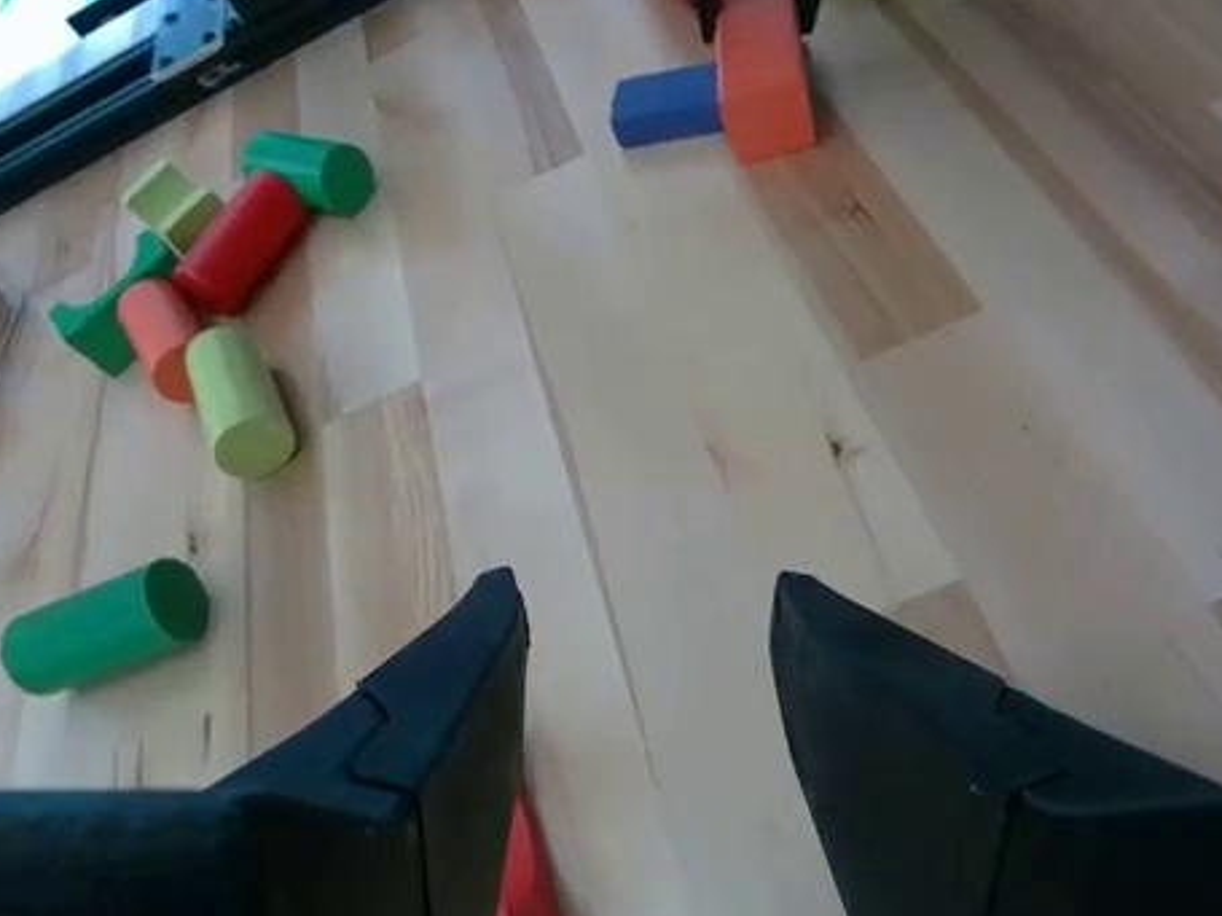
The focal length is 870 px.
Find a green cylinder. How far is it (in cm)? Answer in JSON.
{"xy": [132, 621], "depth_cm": 27.9}
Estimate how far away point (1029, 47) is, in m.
0.30
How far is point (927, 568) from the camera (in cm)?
22.0
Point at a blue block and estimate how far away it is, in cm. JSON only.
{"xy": [662, 100], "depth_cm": 33.1}
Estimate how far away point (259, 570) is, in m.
0.30
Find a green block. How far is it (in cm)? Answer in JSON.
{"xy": [323, 167], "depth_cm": 37.2}
